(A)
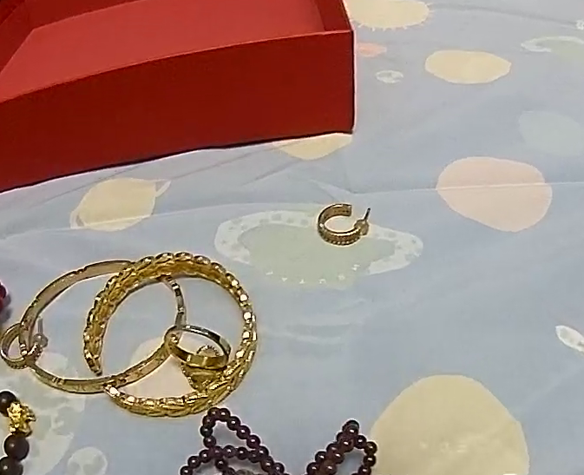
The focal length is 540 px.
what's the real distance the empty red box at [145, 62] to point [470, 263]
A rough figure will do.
roughly 15 centimeters

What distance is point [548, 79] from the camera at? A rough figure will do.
roughly 27 centimeters

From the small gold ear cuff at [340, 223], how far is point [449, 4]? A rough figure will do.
roughly 24 centimeters

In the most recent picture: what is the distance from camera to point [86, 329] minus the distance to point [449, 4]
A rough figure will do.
roughly -18 centimeters

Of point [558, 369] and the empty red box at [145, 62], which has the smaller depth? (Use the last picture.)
point [558, 369]

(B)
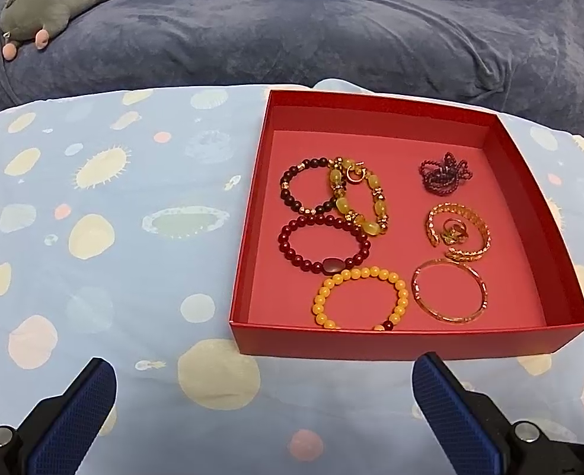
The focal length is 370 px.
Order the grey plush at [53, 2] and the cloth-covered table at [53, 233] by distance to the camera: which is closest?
the cloth-covered table

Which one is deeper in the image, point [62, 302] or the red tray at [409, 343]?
point [62, 302]

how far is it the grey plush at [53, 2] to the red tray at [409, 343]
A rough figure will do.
roughly 115 centimeters

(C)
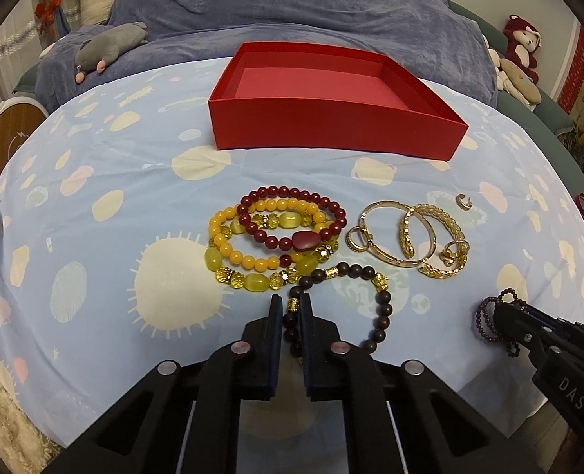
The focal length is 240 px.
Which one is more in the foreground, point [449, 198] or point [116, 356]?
point [116, 356]

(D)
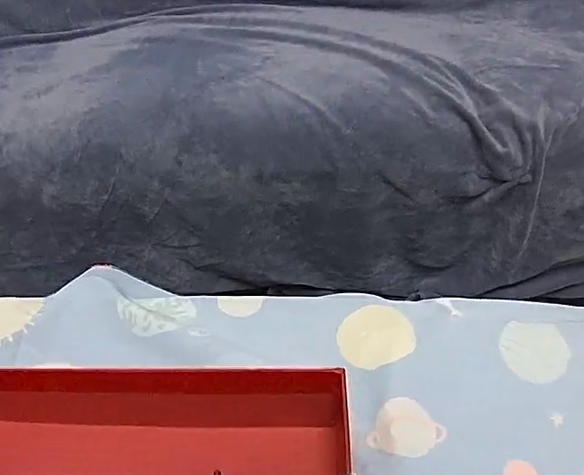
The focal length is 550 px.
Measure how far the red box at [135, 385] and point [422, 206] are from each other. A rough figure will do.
roughly 57 centimeters

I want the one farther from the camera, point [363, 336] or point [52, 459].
point [363, 336]

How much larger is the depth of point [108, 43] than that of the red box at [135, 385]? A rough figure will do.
roughly 64 centimeters

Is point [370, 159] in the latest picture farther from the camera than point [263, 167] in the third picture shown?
yep

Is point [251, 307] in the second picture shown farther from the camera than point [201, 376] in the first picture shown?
yep

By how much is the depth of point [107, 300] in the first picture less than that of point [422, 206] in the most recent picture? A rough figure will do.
57 centimeters

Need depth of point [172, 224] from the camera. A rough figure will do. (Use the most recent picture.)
roughly 76 centimeters

